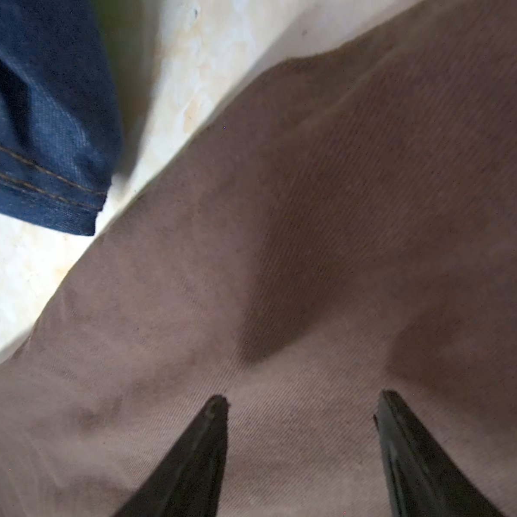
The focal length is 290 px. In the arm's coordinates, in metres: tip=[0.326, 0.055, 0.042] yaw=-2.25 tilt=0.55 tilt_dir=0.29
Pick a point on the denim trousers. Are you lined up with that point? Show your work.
Denim trousers: at (3, 126)
Spot straight below the gripper: (322, 387)
Offset right in the image ≈ -0.083 m
Offset up in the image ≈ 0.086 m
Image right, in the arm's axes = (cos(yaw), sin(yaw)) = (cos(-2.25), sin(-2.25)) = (-0.628, -0.778)
Image up, in the arm's axes = (-sin(yaw), cos(yaw)) = (0.778, -0.628)
Move = offset right × image right + offset up × image up = -0.083 × (-0.628, -0.778) + 0.086 × (0.778, -0.628) = (0.119, 0.011) m
New position = tip + move = (0.326, 0.055) + (0.119, 0.011) = (0.445, 0.066) m
Distance to move = √(0.119² + 0.011²) = 0.120 m
Lined up (within 0.02 m)? 0.120 ≥ 0.02, so no
